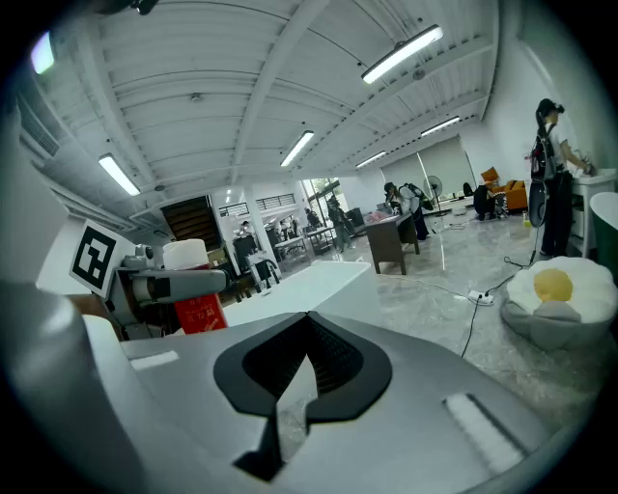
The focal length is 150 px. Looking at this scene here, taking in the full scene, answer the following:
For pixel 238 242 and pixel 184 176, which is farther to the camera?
pixel 238 242

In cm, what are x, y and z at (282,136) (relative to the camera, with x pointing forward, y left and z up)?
(248.0, 52.4, 205.2)

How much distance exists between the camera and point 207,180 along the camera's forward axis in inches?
115.56

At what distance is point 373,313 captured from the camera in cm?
105.7

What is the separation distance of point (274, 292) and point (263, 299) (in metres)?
0.124

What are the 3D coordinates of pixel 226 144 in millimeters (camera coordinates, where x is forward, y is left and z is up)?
(2074, 1443, 1696)

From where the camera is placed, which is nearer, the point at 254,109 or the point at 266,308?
the point at 266,308

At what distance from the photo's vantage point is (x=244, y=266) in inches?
141.73

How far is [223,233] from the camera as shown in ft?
11.510

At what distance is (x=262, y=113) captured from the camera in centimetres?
172.9

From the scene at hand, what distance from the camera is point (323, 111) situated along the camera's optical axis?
2052 mm

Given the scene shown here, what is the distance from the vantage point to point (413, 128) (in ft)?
9.237

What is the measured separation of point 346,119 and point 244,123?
1936 mm

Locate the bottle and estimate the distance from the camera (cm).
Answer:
(201, 309), 14.0 cm

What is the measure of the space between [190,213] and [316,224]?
144.89 inches

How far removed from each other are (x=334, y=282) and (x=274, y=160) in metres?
3.256

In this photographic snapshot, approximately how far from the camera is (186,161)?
1977 mm

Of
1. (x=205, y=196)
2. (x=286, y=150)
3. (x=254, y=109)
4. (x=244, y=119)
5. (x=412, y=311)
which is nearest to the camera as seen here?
(x=412, y=311)
